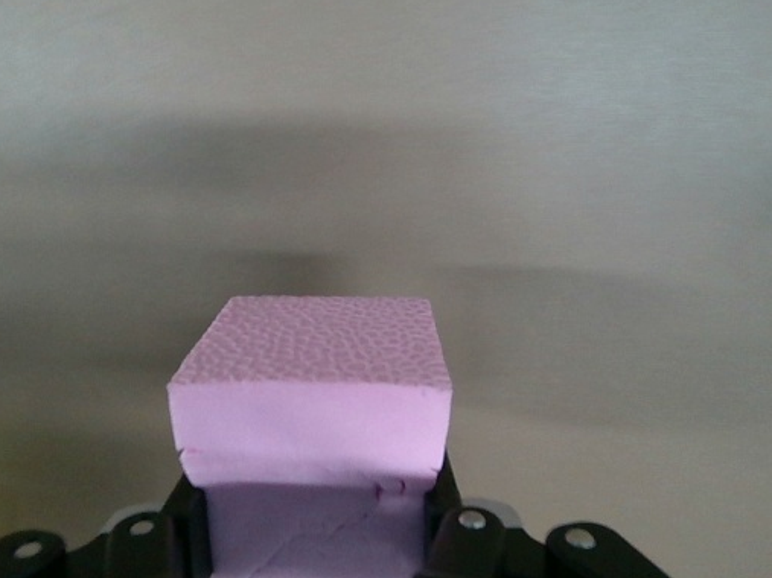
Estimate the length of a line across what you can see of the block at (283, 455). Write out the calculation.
Actual span ~ 5.4 cm
Edge pixels: (180, 455), (442, 455)
Span in the image = 442 - 180 = 262 px
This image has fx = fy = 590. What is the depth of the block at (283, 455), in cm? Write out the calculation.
Depth = focal length * actual span / span in the image = 590 * 5.4 / 262 = 12.2 cm
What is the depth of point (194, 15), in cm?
25.3
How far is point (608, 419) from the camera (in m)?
0.27
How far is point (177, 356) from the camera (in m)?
0.29
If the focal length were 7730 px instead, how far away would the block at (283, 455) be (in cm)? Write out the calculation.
Depth = focal length * actual span / span in the image = 7730 * 5.4 / 262 = 159.3 cm
